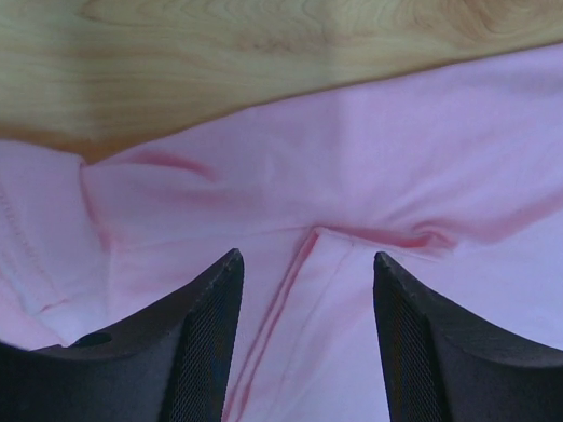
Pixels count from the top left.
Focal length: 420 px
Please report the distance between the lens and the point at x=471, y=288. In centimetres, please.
Roughly 26.1 cm

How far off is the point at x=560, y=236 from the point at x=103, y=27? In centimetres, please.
Roughly 29.0 cm

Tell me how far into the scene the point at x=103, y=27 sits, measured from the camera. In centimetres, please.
Roughly 16.3 cm

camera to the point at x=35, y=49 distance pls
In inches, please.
Roughly 6.3 in

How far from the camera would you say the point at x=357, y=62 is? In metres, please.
Roughly 0.194 m

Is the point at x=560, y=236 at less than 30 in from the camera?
Yes

